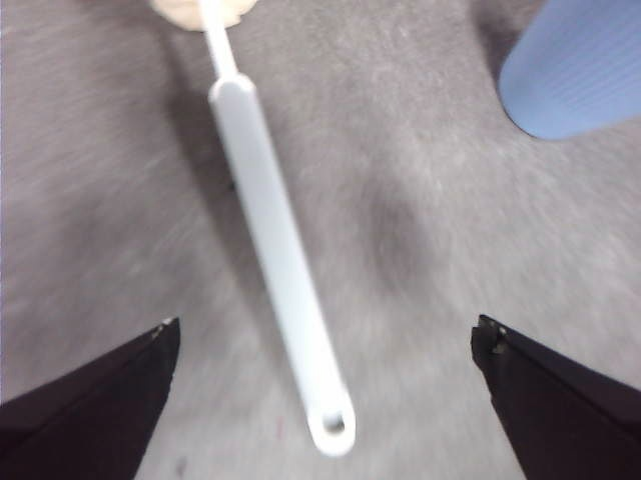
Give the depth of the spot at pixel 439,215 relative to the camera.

approx. 23.2 centimeters

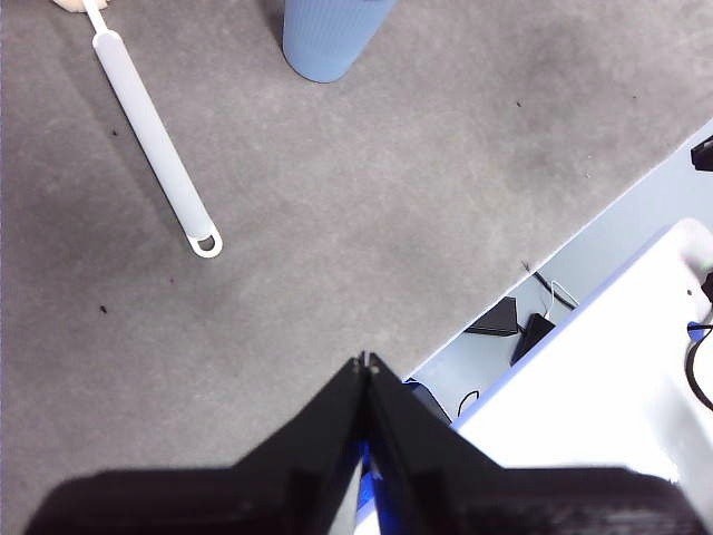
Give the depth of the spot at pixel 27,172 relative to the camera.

approx. 32.1 centimeters

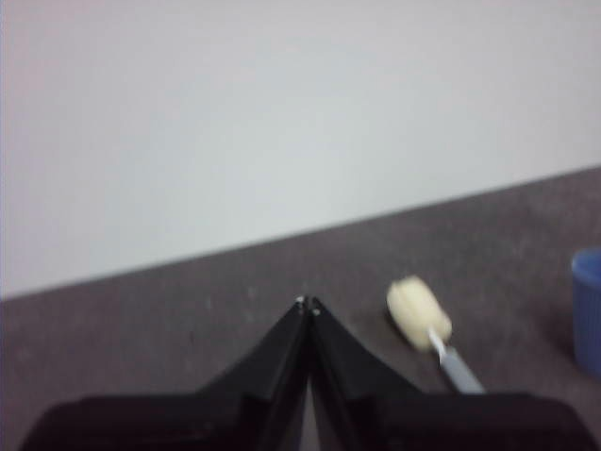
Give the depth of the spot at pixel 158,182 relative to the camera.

approx. 74.7 centimeters

